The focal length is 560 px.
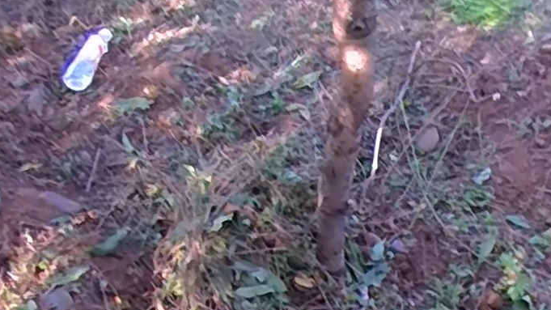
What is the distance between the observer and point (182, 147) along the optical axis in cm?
144.8

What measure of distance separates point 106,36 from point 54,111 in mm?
256

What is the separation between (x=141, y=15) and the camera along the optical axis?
6.018 ft

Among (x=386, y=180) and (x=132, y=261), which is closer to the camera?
(x=132, y=261)

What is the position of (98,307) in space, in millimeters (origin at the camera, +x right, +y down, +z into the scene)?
(-321, 281, 1036)

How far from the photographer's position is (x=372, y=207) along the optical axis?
1.280 meters

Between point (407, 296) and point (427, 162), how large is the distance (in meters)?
0.387

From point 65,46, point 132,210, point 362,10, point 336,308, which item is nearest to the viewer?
point 362,10

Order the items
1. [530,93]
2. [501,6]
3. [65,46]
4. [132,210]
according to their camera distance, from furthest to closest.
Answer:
[501,6] > [65,46] > [530,93] > [132,210]

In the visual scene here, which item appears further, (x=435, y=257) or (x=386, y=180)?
(x=386, y=180)

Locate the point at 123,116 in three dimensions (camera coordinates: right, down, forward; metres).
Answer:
(-0.378, -0.094, 1.462)

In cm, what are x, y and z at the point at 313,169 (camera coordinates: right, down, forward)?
(8.6, 3.3, 122.6)

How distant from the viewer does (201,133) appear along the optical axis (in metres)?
1.442

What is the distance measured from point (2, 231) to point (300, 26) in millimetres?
1061

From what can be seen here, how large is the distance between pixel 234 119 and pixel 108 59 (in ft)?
1.248

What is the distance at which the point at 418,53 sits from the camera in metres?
1.627

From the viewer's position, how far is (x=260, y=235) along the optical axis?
1.098 m

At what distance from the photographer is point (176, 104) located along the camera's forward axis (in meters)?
1.500

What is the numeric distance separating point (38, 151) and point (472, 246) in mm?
1024

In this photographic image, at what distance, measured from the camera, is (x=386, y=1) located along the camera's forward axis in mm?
1942

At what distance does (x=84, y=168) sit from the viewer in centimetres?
135.9

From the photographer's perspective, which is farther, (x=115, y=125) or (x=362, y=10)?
(x=115, y=125)

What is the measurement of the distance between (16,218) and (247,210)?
17.70 inches
